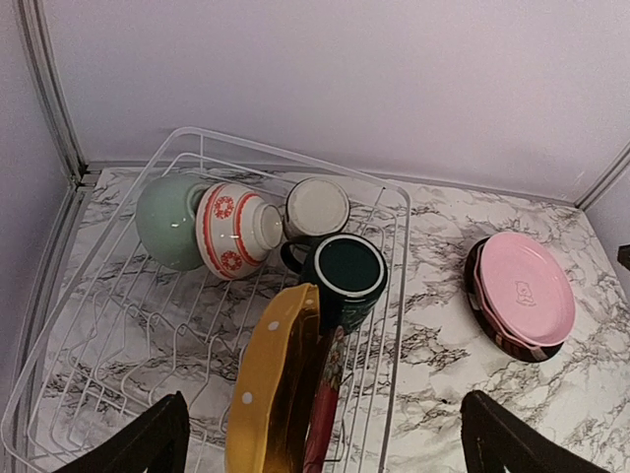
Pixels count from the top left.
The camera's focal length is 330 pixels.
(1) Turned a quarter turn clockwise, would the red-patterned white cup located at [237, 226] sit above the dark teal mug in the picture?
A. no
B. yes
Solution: B. yes
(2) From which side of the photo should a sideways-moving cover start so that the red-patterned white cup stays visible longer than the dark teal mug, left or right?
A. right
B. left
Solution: A. right
